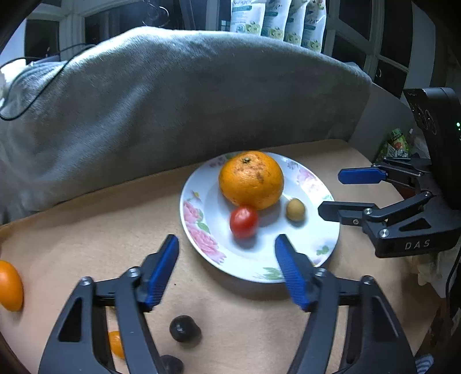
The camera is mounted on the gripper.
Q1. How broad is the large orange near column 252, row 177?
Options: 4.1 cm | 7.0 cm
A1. 7.0 cm

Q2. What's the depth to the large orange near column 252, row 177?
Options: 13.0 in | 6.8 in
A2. 6.8 in

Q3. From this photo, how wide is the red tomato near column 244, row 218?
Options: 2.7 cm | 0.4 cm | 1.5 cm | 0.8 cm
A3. 2.7 cm

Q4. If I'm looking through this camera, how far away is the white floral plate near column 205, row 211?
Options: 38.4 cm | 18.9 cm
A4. 18.9 cm

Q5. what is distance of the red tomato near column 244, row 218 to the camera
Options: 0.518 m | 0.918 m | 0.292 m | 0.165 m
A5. 0.165 m

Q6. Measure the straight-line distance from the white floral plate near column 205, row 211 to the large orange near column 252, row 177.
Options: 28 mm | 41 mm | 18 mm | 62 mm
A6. 62 mm

